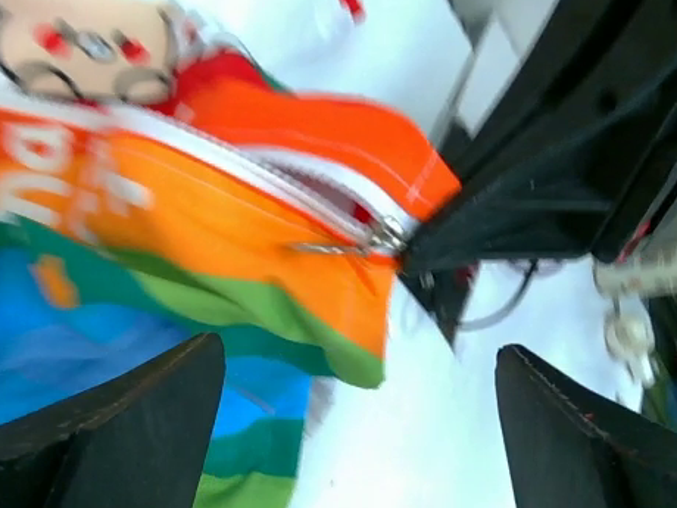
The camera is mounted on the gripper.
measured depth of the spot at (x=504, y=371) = 5.3 inches.
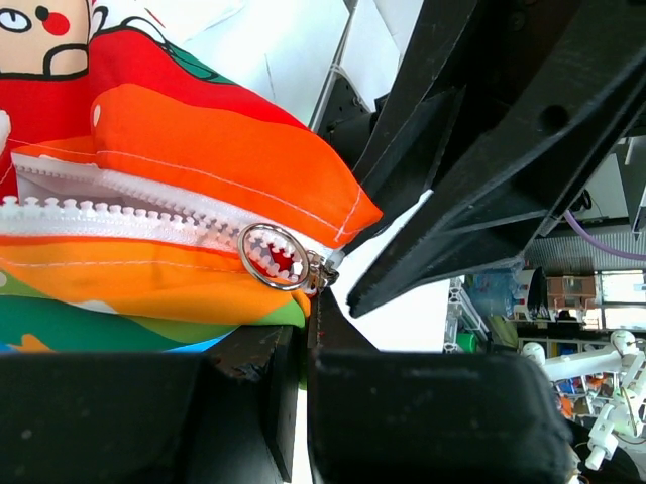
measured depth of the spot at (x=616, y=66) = 3.8 inches.
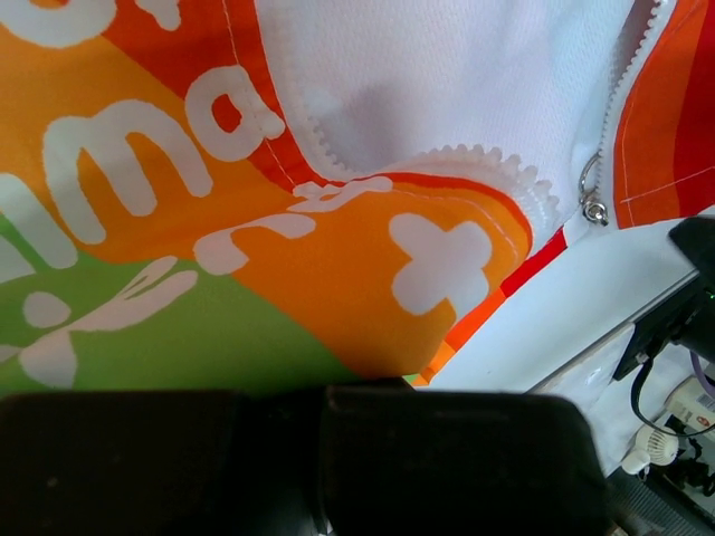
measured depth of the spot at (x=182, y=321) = 3.1 inches.
